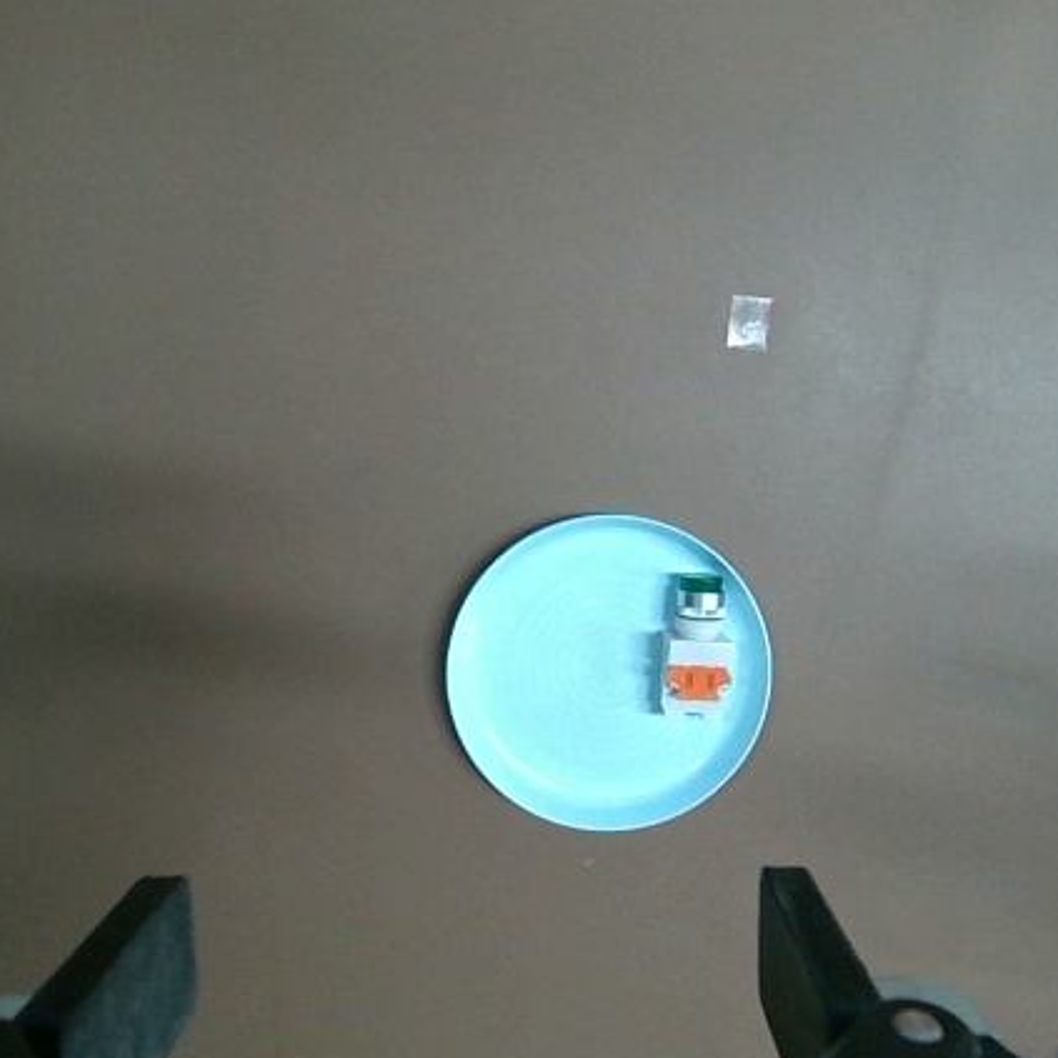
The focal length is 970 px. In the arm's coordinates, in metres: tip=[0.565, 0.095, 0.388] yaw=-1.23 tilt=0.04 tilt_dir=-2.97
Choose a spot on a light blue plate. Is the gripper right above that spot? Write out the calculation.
Light blue plate: at (549, 691)
Going straight down, the gripper lands at: (531, 545)
Error right in the picture ~ 0.009 m
Error up in the picture ~ -0.086 m
Picture right, in the arm's axes = (cos(yaw), sin(yaw)) = (cos(-1.23), sin(-1.23)) = (0.334, -0.942)
Picture up, in the arm's axes = (-sin(yaw), cos(yaw)) = (0.942, 0.334)
Move = error right * picture right + error up * picture up = 0.009 * (0.334, -0.942) + (-0.086) * (0.942, 0.334) = (-0.078, -0.037) m
New position = tip + move = (0.565, 0.095) + (-0.078, -0.037) = (0.487, 0.058) m
Length of the move = sqrt((-0.078)**2 + (-0.037)**2) = 0.086 m
Lined up (within 0.02 m)? 0.086 >= 0.02, so no
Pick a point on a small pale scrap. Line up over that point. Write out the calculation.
Small pale scrap: at (746, 323)
Going straight down, the gripper lands at: (531, 545)
Error right in the picture ~ 0.123 m
Error up in the picture ~ 0.122 m
Picture right, in the arm's axes = (cos(yaw), sin(yaw)) = (cos(-1.23), sin(-1.23)) = (0.334, -0.942)
Picture up, in the arm's axes = (-sin(yaw), cos(yaw)) = (0.942, 0.334)
Move = error right * picture right + error up * picture up = 0.123 * (0.334, -0.942) + 0.122 * (0.942, 0.334) = (0.156, -0.075) m
New position = tip + move = (0.565, 0.095) + (0.156, -0.075) = (0.721, 0.020) m
Length of the move = sqrt(0.156**2 + (-0.075)**2) = 0.173 m
Already lined up (within 0.02 m)? 0.173 >= 0.02, so no
